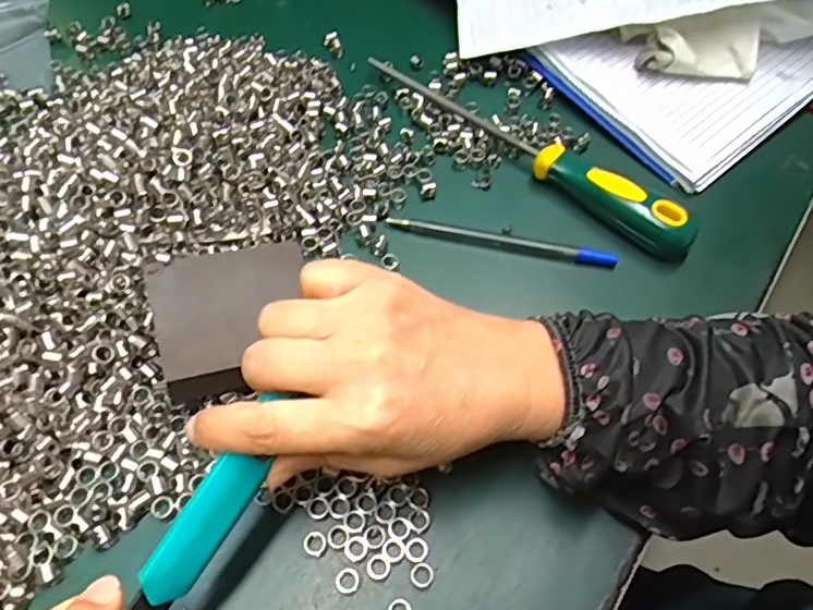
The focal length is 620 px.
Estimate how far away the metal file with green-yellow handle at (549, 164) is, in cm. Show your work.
Edge pixels: (368, 61), (698, 232)
True size parallel to the image plane ≈ 24.2 cm
Size in the image = sqrt((698 - 368)^2 + (232 - 61)^2) = 372 px
Depth = focal length * true size / size in the image = 620 * 24.2 / 372 = 40.3 cm
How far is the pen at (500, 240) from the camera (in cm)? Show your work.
Edge pixels: (385, 222), (618, 262)
True size parallel to the image plane ≈ 14.6 cm
Size in the image = sqrt((618 - 385)^2 + (262 - 222)^2) = 236 px
Depth = focal length * true size / size in the image = 620 * 14.6 / 236 = 38.4 cm
